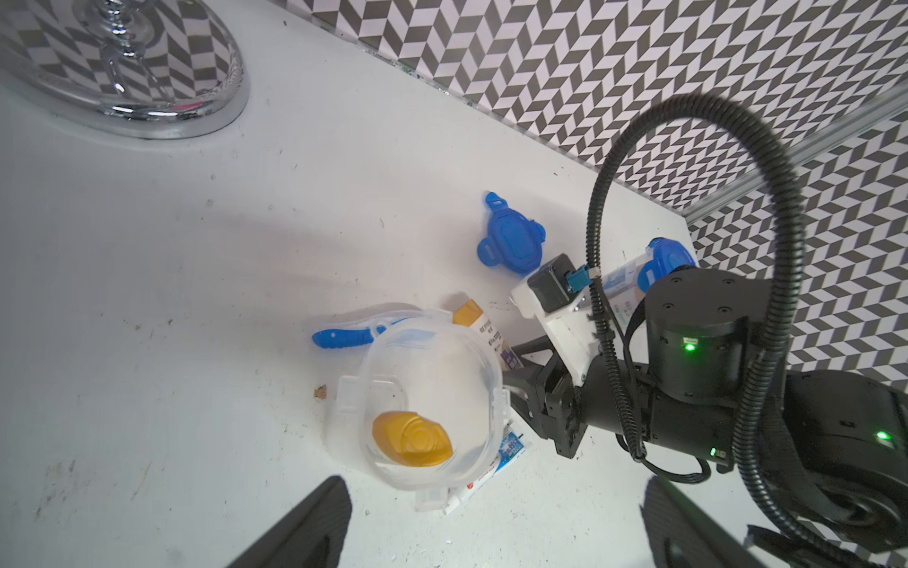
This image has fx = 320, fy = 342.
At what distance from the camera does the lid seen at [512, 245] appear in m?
around 0.416 meters

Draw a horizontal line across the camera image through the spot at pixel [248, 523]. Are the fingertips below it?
no

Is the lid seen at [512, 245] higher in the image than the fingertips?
yes

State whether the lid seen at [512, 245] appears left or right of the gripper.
right

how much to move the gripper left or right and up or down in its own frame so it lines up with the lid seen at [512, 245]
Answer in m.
0.042 meters right; 0.035 meters down

